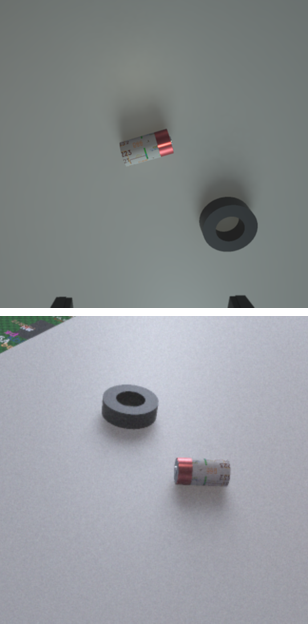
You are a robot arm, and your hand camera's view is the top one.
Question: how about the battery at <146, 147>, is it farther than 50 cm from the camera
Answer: nope

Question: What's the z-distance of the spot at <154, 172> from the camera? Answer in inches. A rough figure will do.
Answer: Estimated at 12 in.

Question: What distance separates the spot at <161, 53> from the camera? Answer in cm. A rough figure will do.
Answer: The spot at <161, 53> sits about 27 cm away.

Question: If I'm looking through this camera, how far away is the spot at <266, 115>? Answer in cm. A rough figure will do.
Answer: I'd say 30 cm.

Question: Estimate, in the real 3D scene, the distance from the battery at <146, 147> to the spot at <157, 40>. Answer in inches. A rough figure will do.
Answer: I'd say 4 in.

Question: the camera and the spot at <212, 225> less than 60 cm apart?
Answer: yep

